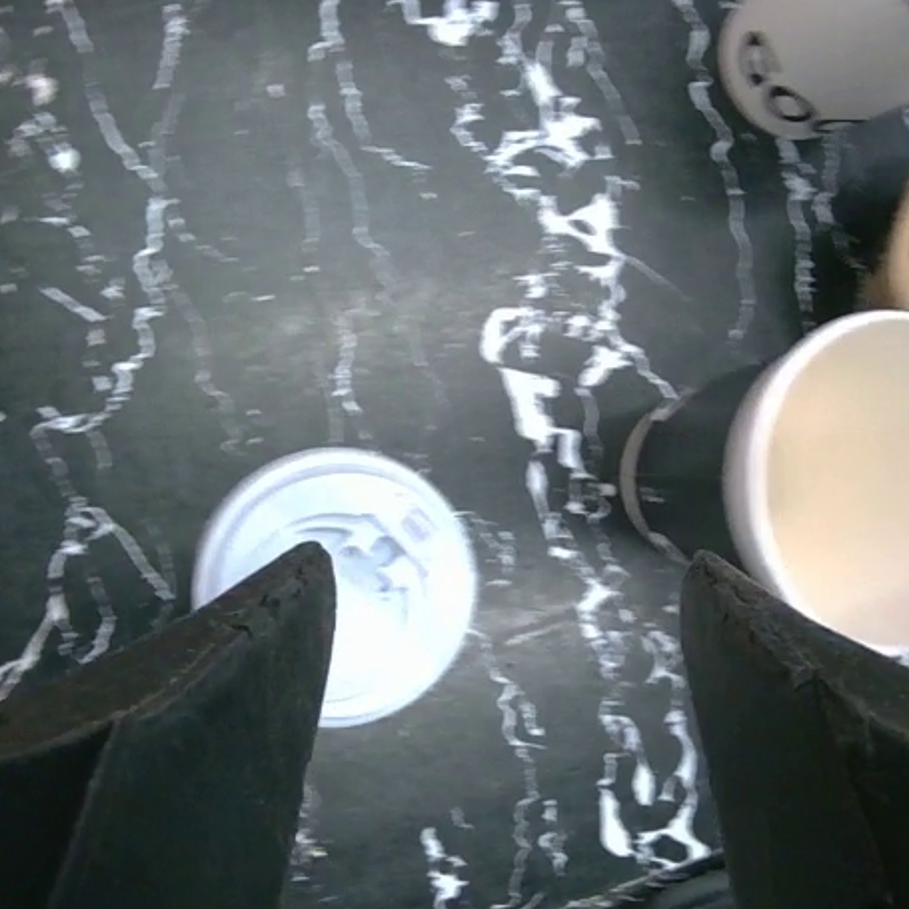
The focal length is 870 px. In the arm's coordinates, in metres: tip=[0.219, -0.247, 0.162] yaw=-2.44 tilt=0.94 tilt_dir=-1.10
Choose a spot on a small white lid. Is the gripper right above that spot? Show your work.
Small white lid: at (356, 538)
Spot straight below the gripper: (388, 532)
Offset right in the picture ~ -0.009 m
Offset up in the picture ~ -0.001 m
Picture right, in the arm's axes = (cos(yaw), sin(yaw)) = (cos(-2.44), sin(-2.44)) = (-0.764, -0.645)
Picture up, in the arm's axes = (-sin(yaw), cos(yaw)) = (0.645, -0.764)
Move = offset right * picture right + offset up * picture up = -0.009 * (-0.764, -0.645) + (-0.001) * (0.645, -0.764) = (0.006, 0.007) m
Goal = tip + move = (0.219, -0.247) + (0.006, 0.007) = (0.225, -0.240) m
Length of the move = sqrt(0.006**2 + 0.007**2) = 0.009 m
Lined up (within 0.02 m)? 0.009 < 0.02, so yes
